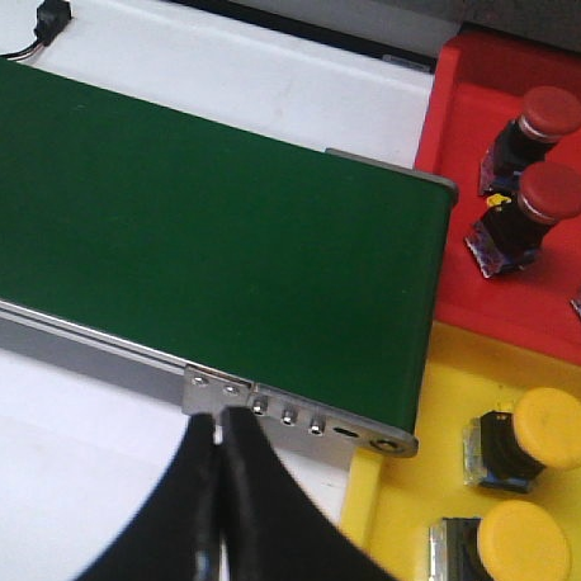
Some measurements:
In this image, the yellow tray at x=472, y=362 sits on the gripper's right.
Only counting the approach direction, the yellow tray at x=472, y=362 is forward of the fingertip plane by 23.5 cm.
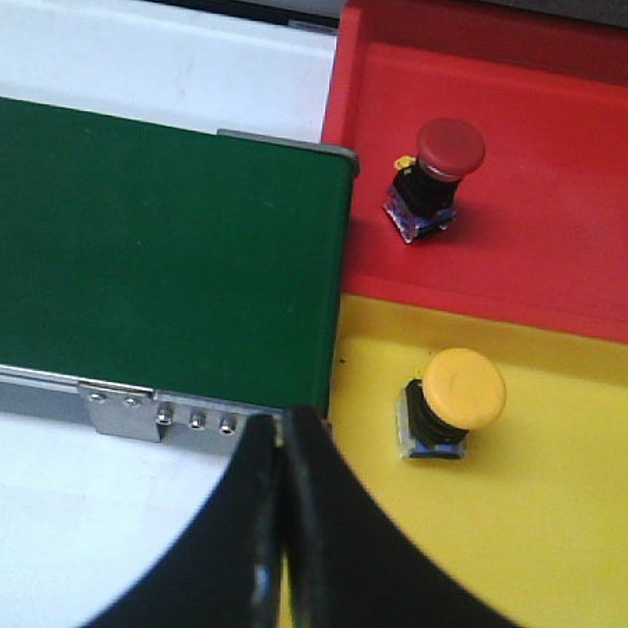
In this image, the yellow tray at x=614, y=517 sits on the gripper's right.
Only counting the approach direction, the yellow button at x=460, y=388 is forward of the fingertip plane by 17.5 cm.
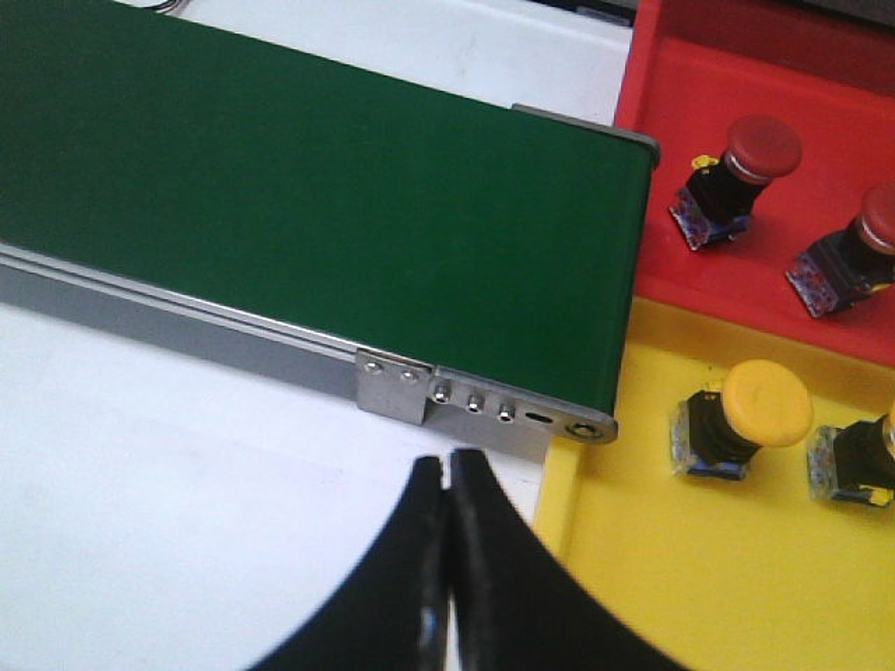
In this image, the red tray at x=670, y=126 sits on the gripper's right.
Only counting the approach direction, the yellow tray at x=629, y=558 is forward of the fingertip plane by 16.6 cm.
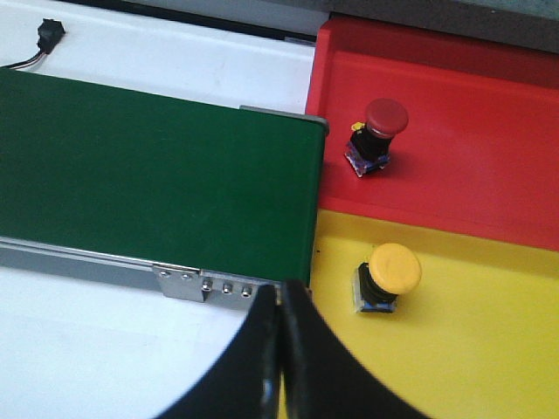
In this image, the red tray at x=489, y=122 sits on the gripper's right.
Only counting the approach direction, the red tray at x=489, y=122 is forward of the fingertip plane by 38.4 cm.
